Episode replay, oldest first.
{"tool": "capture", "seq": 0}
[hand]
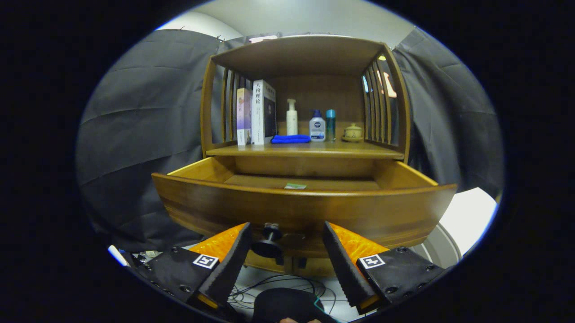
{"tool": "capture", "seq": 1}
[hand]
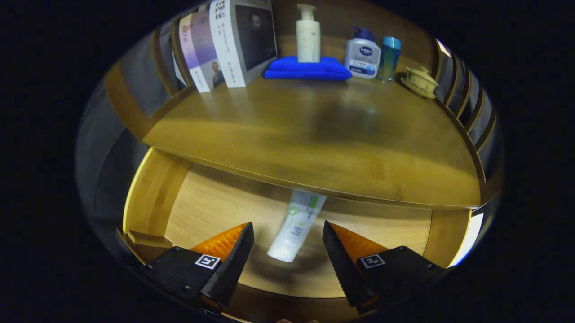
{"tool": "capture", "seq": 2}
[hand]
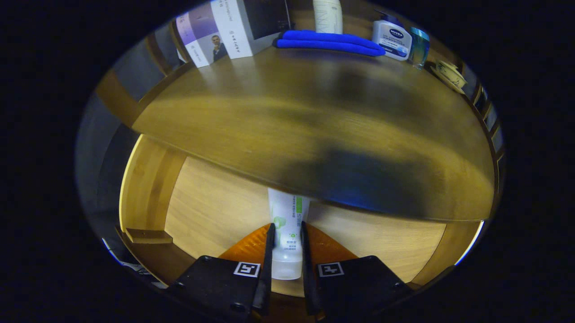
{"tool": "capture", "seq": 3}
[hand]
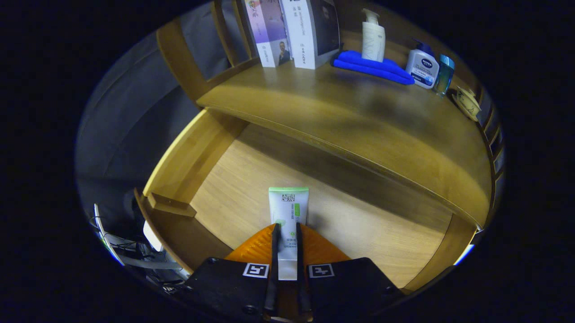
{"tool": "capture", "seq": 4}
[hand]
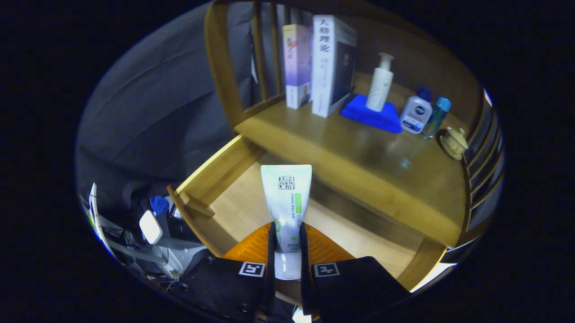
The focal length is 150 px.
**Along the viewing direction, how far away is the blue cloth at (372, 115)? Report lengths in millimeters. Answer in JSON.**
{"result_mm": 257}

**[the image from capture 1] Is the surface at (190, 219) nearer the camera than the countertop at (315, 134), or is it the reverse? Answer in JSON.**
{"result": "countertop at (315, 134)"}

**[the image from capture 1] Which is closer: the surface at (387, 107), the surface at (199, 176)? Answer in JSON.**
{"result": "surface at (387, 107)"}

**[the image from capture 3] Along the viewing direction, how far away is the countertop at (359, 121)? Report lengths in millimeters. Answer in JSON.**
{"result_mm": 116}

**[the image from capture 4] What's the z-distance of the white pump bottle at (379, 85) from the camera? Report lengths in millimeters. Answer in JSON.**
{"result_mm": 227}

